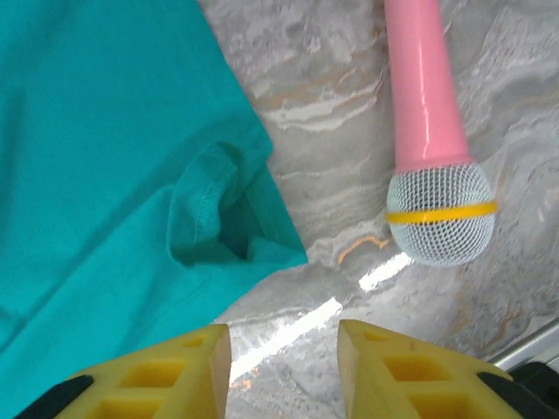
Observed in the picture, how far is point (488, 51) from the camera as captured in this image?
188 millimetres

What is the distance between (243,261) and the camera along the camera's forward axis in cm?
20.1

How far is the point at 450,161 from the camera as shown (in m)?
0.15

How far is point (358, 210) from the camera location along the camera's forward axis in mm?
200

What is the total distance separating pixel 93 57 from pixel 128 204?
0.09m

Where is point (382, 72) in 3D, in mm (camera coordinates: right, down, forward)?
(57, -77, 191)

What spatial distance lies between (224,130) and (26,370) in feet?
0.64

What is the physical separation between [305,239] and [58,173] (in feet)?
0.50

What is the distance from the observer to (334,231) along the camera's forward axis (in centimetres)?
20.2

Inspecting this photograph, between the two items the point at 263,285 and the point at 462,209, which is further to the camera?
the point at 263,285

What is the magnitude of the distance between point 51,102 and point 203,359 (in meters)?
0.20

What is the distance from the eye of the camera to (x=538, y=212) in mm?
198

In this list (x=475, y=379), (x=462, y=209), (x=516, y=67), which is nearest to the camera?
(x=475, y=379)

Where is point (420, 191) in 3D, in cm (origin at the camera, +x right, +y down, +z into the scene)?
(6.4, -0.8, 15.5)

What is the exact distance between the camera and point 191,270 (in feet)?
0.66

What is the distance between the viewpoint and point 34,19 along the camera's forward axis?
0.631 feet

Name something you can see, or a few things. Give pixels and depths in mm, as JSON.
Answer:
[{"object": "pink microphone", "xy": [428, 131], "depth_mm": 159}]

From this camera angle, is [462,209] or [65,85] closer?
[462,209]
